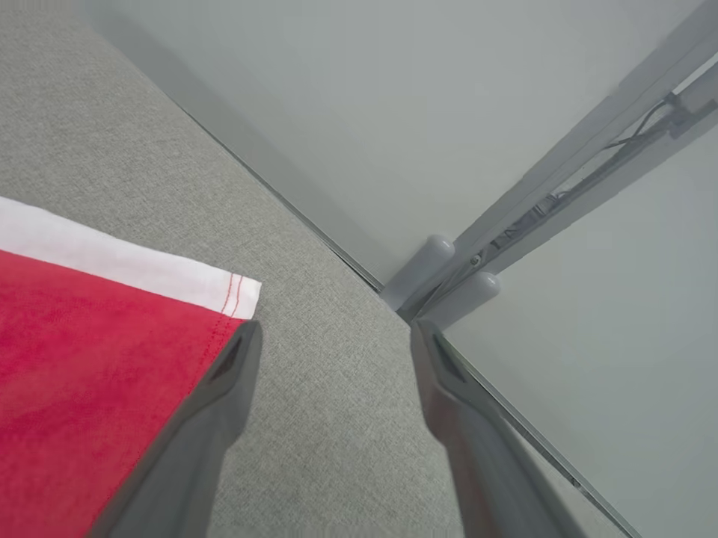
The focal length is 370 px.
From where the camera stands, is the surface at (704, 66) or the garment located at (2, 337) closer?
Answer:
The garment located at (2, 337).
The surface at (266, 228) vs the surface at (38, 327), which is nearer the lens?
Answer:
The surface at (38, 327).
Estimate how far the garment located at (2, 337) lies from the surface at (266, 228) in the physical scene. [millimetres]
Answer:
About 158 millimetres.
